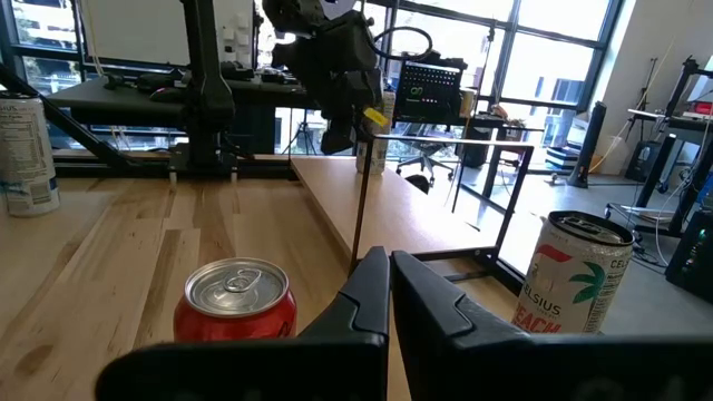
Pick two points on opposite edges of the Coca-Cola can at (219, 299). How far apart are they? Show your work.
Real span ≈ 5.7 cm
Opposite edges: (179, 301), (293, 296)
Span in pixels = √((293 - 179)² + (301 - 296)²) = 114 px
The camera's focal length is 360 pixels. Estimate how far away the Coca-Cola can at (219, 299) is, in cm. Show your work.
Distance from the camera = focal length · real span / span in pixels = 360 · 5.7 / 114 = 18.0 cm
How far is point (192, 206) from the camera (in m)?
0.571
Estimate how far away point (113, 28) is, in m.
1.323
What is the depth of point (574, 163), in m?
4.506
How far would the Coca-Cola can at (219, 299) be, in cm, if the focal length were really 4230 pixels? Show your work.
Distance from the camera = focal length · real span / span in pixels = 4230 · 5.7 / 114 = 211.5 cm
